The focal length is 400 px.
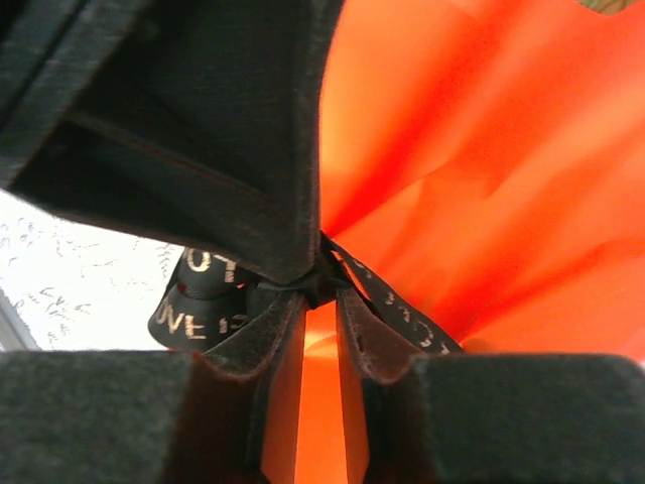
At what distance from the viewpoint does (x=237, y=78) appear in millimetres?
74

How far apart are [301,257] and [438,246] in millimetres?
87

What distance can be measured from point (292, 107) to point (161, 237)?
43 millimetres

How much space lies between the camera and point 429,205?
184 mm

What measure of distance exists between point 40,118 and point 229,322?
0.303 feet

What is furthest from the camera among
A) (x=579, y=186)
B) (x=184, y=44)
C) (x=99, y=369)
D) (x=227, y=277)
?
(x=579, y=186)

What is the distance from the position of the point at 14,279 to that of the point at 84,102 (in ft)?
1.165

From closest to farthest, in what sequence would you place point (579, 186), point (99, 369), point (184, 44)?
point (99, 369) < point (184, 44) < point (579, 186)

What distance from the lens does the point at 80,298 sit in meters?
0.308

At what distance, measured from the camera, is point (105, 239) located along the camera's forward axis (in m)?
0.312

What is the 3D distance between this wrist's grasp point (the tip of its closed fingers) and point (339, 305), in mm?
26

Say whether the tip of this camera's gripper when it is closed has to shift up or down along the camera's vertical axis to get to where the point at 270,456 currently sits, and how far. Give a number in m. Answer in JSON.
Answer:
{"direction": "down", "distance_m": 0.018}

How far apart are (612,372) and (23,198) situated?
3.54 inches

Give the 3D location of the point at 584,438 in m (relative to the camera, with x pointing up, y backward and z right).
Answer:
(-0.015, -0.030, 0.020)

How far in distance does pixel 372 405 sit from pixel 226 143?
60 mm

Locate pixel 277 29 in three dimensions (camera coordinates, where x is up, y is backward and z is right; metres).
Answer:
(0.036, -0.068, -0.008)

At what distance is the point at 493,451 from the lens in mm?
30

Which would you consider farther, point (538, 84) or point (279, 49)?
point (538, 84)

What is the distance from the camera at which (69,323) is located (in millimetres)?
307

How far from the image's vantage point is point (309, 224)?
4.23 inches

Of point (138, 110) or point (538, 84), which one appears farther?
point (538, 84)

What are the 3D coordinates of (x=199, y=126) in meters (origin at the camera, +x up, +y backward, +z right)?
(0.023, -0.080, -0.026)

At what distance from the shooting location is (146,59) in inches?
2.72

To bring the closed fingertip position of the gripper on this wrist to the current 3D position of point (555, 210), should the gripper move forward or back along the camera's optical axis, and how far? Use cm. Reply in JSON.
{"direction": "forward", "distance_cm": 2.6}

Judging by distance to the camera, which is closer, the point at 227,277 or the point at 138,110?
the point at 138,110

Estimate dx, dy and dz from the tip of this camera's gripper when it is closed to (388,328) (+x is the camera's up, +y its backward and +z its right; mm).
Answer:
(-3, 51, 18)

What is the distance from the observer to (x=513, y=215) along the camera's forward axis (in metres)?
0.178
